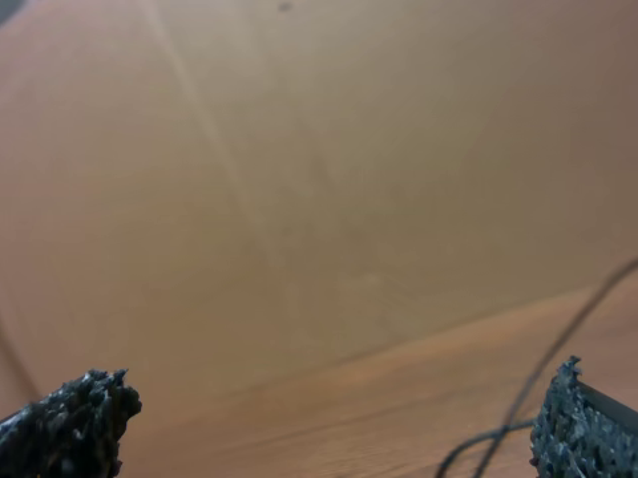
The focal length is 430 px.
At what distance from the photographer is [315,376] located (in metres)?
0.709

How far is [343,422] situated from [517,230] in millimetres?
344

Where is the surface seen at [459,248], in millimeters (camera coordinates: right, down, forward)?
(200, 14, 608)

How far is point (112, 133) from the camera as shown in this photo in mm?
742

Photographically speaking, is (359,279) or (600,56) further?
(359,279)

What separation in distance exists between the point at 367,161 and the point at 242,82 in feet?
0.728

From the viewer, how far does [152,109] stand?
2.315ft

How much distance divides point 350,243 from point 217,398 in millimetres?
411

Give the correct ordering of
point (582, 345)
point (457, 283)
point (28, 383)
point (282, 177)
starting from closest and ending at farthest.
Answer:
point (582, 345)
point (457, 283)
point (282, 177)
point (28, 383)

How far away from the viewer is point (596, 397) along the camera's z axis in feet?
0.250

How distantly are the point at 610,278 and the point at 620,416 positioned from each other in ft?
1.915

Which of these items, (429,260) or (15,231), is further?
(15,231)

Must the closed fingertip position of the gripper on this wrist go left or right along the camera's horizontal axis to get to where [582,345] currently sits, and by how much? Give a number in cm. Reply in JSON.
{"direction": "right", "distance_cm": 28.4}

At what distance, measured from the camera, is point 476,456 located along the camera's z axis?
0.387 metres

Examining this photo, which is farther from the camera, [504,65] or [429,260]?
[429,260]

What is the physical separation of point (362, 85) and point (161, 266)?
1.540 feet

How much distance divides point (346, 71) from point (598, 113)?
327 millimetres

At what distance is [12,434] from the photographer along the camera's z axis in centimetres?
6.7

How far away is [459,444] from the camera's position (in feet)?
1.355

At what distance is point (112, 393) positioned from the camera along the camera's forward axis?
91 millimetres

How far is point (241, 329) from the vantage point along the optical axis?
76.4 centimetres

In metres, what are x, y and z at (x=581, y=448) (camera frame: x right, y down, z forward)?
(0.050, 0.040, 0.079)

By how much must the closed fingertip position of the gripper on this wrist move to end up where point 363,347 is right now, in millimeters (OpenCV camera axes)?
(69, 141, 602)

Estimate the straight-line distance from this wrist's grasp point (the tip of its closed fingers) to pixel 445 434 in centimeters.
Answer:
39.7

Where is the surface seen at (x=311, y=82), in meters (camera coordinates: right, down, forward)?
(-0.010, -0.223, 0.615)

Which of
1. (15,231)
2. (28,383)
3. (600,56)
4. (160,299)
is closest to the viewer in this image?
(600,56)

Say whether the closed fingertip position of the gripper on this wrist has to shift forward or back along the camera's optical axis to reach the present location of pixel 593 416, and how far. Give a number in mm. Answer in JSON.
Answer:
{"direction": "back", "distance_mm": 20}
